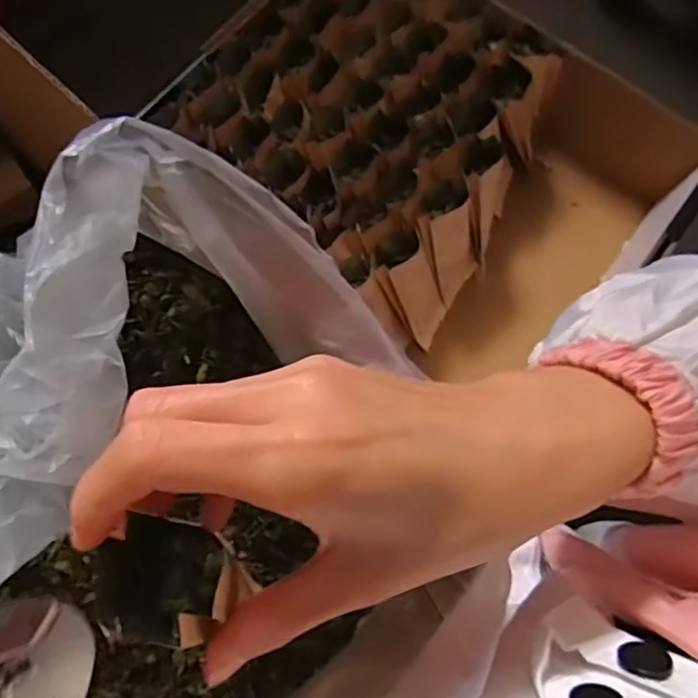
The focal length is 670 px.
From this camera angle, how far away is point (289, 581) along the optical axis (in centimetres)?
20.1

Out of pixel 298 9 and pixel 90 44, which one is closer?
pixel 298 9

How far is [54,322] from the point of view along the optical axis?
7.10 inches

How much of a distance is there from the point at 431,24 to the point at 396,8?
1.40 inches

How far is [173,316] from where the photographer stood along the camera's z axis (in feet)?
0.885

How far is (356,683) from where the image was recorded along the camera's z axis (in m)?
0.251

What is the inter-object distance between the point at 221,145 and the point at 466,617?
41.2 cm

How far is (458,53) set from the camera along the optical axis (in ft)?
1.801

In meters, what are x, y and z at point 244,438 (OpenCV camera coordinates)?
(-0.027, 0.023, 0.170)

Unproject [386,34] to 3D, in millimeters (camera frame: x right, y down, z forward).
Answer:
(30, -257, 562)

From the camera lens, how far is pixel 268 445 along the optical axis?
16.9 cm

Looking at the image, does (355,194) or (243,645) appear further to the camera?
(355,194)

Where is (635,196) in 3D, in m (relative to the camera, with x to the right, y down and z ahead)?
(0.258, -0.137, 0.632)

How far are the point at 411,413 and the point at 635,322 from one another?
4.38 inches

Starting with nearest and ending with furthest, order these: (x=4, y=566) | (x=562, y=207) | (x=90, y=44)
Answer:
(x=4, y=566)
(x=562, y=207)
(x=90, y=44)

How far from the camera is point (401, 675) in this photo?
0.798ft

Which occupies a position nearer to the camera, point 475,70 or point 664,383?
point 664,383

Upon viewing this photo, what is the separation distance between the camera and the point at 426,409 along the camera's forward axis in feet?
0.658

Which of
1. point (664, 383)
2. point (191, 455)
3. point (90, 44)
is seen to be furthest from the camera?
point (90, 44)

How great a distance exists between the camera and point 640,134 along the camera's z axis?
1.983 ft

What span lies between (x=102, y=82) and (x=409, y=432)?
3.612ft

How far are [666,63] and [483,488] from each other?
3.640 ft

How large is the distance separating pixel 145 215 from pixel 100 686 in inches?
8.21
